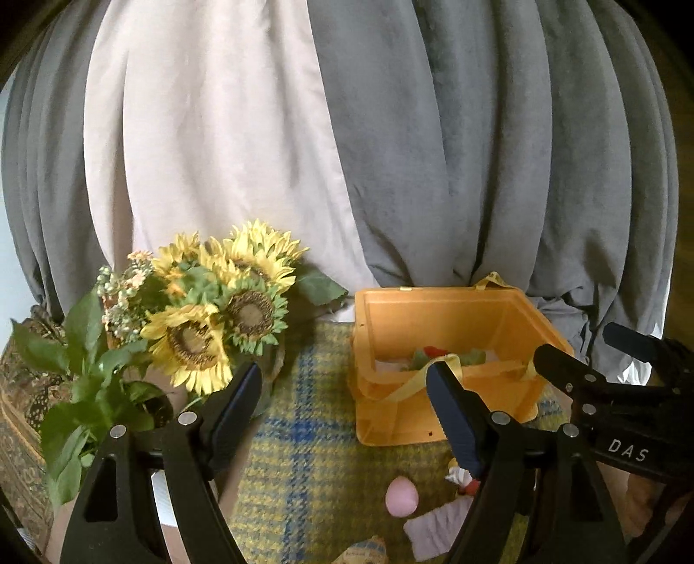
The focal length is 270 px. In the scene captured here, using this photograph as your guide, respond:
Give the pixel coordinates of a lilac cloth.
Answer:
(436, 532)

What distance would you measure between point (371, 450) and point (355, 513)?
0.094 meters

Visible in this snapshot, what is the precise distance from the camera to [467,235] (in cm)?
38.3

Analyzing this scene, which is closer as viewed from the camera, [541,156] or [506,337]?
[541,156]

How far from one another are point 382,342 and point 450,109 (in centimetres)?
37.7

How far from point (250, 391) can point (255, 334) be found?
138 mm

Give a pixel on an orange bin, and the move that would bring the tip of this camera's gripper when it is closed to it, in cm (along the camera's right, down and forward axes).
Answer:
[407, 421], offset (8.0, 12.4, 17.1)

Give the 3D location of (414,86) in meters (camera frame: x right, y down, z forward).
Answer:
(0.088, -0.259, 0.249)

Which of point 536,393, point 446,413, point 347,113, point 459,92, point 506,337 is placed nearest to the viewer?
point 446,413

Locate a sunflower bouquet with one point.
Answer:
[217,304]

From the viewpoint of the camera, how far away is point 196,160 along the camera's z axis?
30.9 centimetres

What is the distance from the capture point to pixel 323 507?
23.7 centimetres

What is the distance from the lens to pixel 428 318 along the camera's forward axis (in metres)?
0.417

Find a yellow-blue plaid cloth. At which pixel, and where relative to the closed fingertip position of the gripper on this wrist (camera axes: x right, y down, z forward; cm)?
[304,469], offset (-5.1, 18.8, 15.5)

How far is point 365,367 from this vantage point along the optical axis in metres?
0.263

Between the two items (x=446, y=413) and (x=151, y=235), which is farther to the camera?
(x=151, y=235)

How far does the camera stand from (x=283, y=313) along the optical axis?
9.50 inches

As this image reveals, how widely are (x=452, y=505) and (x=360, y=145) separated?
1.523 feet

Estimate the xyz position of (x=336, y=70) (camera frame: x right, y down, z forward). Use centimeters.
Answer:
(-1.1, -32.3, 28.4)

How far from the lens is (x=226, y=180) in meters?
0.349

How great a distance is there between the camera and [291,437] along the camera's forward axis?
33.0 centimetres

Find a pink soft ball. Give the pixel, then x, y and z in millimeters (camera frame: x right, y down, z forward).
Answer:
(404,496), at (65, 219, 224)
